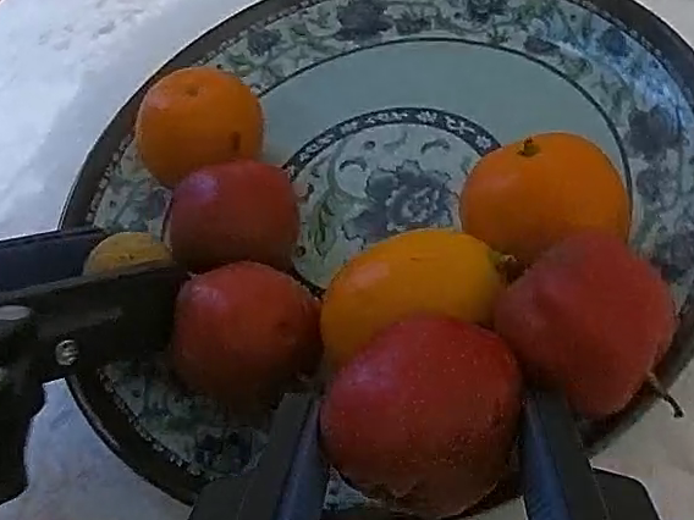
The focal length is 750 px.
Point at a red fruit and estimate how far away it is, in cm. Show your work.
Location: (423, 413)
Endpoints: (393, 506), (455, 319)
Size in pixels = sqrt((455 - 393)^2 + (506 - 319)^2) = 197 px
Real size ≈ 3.1 cm
Distance from the camera = focal length * real size / size in pixels = 750 * 3.1 / 197 = 11.8 cm
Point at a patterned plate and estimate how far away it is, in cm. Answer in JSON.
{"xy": [396, 71], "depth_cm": 22.1}
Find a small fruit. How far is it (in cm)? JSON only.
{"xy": [198, 115], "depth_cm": 18.4}
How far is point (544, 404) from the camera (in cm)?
11.4
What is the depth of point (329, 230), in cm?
19.0
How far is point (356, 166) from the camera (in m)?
0.201
